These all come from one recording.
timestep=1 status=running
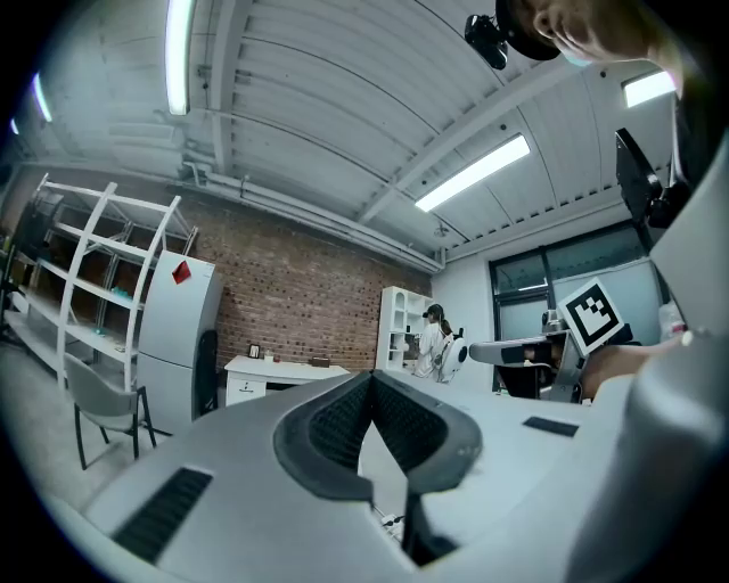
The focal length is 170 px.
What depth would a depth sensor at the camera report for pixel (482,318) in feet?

7.6

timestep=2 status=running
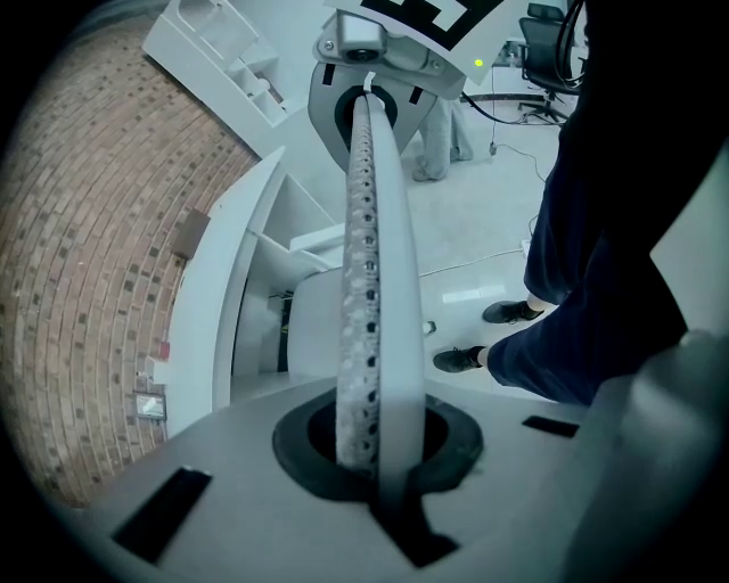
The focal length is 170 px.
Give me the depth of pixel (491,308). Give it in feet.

2.2

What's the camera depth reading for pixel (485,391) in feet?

2.0

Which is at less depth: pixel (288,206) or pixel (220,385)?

pixel (220,385)

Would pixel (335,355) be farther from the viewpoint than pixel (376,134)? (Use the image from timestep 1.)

Yep.

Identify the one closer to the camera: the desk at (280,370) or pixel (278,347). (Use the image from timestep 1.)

desk at (280,370)

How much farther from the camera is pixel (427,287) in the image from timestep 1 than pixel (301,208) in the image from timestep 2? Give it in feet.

8.3

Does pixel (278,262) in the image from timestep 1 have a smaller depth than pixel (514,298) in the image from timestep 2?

Nope.

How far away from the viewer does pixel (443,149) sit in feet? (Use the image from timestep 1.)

3.8

